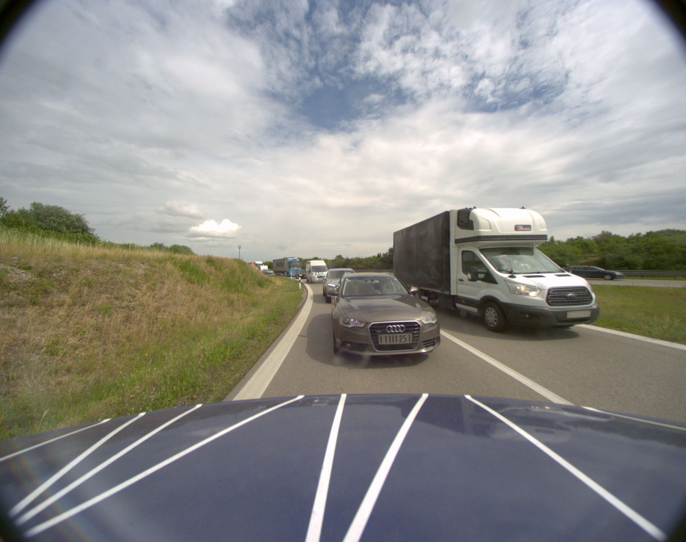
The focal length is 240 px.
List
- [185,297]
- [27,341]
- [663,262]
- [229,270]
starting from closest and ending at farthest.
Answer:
1. [27,341]
2. [185,297]
3. [229,270]
4. [663,262]

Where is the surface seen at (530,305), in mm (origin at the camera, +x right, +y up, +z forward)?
(3943, -680, 5110)

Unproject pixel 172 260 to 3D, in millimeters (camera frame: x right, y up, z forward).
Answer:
(-10813, 825, 15200)

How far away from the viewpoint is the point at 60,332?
524 cm

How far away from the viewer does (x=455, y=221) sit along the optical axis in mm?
7182

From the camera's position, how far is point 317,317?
8.58m

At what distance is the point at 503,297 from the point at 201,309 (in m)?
10.1

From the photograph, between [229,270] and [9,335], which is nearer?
[9,335]

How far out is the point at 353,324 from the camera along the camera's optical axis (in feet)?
12.6

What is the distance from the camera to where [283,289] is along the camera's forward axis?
20946 millimetres

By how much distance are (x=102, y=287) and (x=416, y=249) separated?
33.6ft

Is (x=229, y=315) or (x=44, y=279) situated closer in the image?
(x=44, y=279)

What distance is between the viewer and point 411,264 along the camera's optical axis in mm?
9273

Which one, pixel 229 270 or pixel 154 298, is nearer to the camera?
pixel 154 298

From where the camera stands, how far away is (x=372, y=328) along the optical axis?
365 centimetres

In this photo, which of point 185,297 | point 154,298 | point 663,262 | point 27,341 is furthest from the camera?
point 663,262

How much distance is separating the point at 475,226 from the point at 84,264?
12210 millimetres

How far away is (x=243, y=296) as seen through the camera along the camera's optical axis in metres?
13.4

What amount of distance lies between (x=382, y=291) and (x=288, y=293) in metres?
13.1

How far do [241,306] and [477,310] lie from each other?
10.4 meters

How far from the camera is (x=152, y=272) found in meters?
10.5

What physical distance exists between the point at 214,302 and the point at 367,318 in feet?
32.5

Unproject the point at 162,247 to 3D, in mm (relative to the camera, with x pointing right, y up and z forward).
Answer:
(-46596, 6833, 61837)
